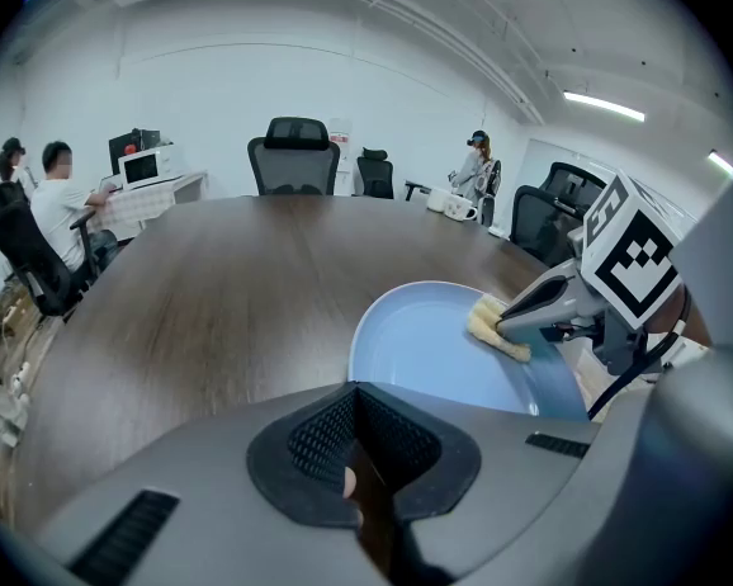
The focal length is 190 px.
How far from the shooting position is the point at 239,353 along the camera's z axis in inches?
5.72

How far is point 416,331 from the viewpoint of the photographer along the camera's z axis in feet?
0.649

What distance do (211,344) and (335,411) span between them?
14.3cm

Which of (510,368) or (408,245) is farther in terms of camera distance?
(408,245)

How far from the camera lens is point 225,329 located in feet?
0.524

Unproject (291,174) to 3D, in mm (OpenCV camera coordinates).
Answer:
(-436, -700, 970)

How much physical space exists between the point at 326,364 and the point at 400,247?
294mm

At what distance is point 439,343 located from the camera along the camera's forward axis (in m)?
0.194

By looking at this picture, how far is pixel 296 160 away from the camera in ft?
3.104

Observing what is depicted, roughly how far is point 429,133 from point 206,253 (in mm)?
3659

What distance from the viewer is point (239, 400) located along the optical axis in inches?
4.57

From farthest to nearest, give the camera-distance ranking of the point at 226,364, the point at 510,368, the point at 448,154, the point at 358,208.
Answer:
the point at 448,154
the point at 358,208
the point at 510,368
the point at 226,364

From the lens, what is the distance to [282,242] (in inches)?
12.39

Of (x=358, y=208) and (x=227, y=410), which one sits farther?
(x=358, y=208)

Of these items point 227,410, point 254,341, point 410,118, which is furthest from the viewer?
point 410,118

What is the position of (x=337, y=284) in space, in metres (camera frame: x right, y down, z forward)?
(-0.037, -0.011, 0.250)

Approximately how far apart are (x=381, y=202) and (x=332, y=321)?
655 mm

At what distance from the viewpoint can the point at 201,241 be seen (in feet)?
0.900

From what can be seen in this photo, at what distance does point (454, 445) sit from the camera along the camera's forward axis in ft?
0.171

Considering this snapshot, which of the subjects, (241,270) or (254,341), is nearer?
(254,341)

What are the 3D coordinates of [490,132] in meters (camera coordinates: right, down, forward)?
(2.564, -3.247, 2.855)

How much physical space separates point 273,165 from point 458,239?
1.042 meters

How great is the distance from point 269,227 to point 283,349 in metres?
0.301
